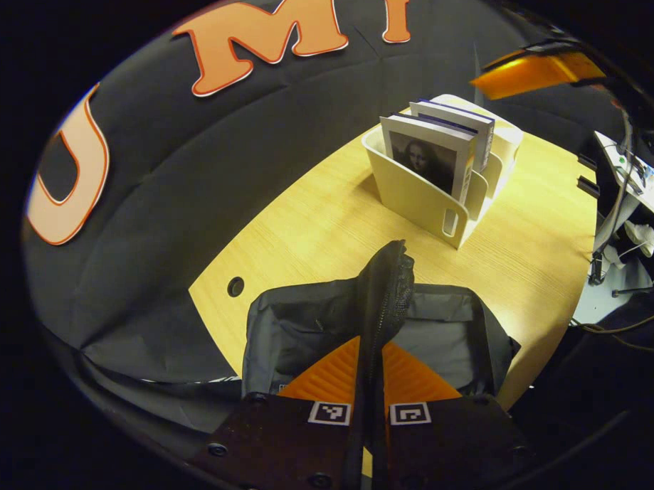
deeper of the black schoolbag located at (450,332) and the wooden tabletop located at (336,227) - The wooden tabletop.
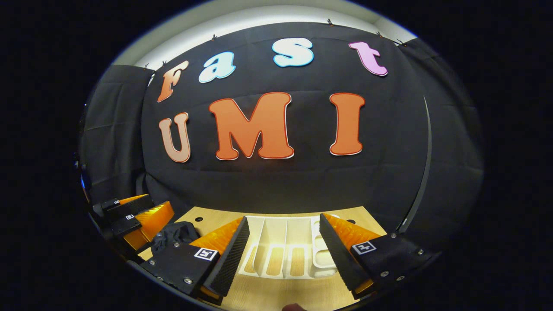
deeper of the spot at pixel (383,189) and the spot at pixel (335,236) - The spot at pixel (383,189).
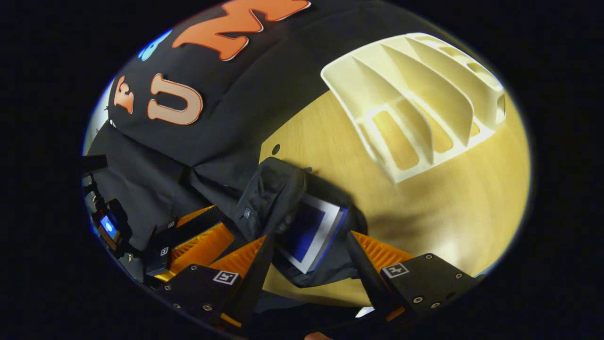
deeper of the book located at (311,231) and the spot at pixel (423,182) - The book located at (311,231).
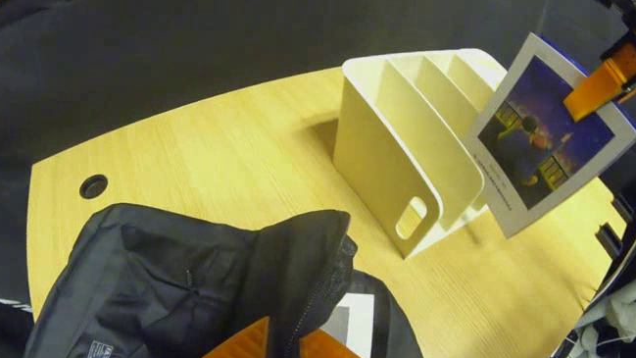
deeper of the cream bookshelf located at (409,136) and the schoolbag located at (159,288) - The cream bookshelf.
